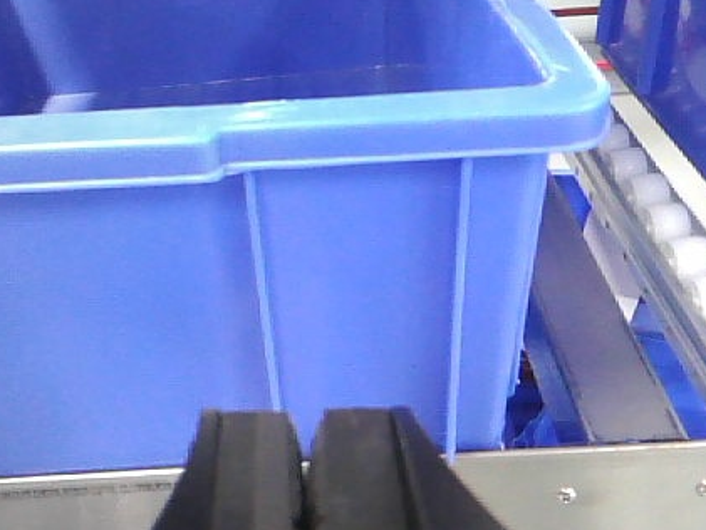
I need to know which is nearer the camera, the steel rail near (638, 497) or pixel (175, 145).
pixel (175, 145)
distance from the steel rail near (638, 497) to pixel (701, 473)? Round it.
1 inch
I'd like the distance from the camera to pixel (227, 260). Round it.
11 inches
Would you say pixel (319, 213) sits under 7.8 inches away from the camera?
no
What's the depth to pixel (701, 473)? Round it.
14 inches
